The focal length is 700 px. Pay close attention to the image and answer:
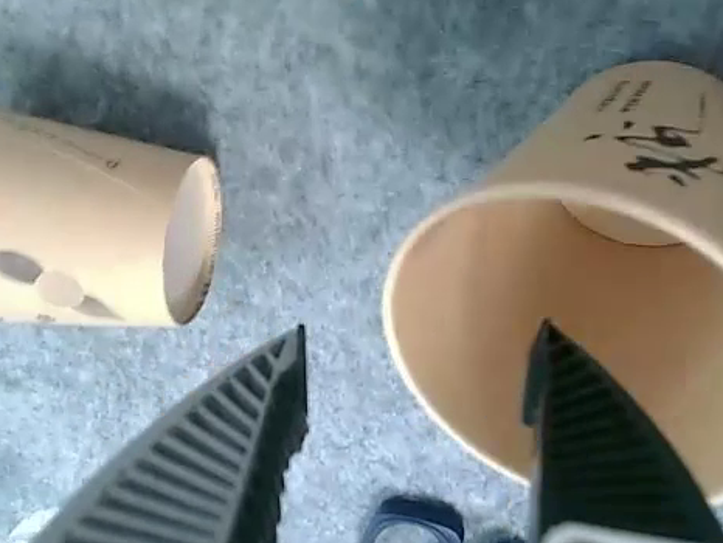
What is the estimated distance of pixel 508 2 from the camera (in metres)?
0.181

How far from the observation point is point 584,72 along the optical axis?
184mm

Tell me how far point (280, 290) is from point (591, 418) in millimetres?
166

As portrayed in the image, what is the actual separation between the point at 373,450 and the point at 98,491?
197 mm

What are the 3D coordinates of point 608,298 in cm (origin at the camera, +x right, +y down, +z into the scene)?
(6.3, 0.7, 17.8)

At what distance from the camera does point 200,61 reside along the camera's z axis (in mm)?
218

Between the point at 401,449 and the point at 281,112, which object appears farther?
the point at 401,449

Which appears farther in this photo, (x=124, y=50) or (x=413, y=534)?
(x=413, y=534)

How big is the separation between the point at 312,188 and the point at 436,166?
0.141 ft

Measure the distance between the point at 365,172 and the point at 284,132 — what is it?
0.094ft

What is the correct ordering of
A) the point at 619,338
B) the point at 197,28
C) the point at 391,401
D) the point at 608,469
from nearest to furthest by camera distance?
the point at 608,469, the point at 619,338, the point at 197,28, the point at 391,401

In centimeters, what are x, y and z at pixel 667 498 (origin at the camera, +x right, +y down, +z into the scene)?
(3.8, 2.8, 8.6)

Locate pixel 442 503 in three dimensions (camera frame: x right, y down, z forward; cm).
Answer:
(3.2, 9.1, 28.0)

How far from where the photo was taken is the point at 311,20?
200mm

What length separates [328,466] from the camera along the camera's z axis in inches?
11.52

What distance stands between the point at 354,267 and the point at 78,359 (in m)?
0.144

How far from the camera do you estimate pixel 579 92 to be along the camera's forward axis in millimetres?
171

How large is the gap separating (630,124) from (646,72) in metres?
0.044

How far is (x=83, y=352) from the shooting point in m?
0.306

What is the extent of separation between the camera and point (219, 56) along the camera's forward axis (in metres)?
0.215

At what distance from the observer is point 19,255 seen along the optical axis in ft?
0.627

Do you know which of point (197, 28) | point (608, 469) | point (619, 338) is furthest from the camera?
point (197, 28)

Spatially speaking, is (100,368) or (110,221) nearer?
(110,221)
